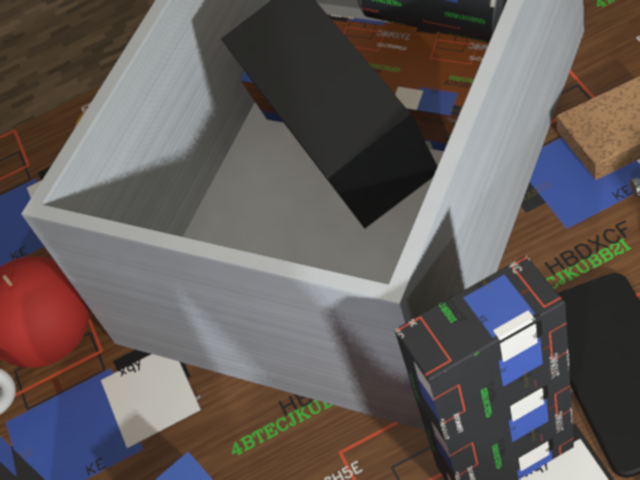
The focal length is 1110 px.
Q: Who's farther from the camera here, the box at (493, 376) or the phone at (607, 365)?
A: The phone
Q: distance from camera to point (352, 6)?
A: 100.0 centimeters
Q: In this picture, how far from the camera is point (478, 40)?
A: 82.0 centimeters
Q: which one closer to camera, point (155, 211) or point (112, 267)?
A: Point (112, 267)
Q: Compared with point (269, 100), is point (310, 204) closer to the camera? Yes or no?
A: No
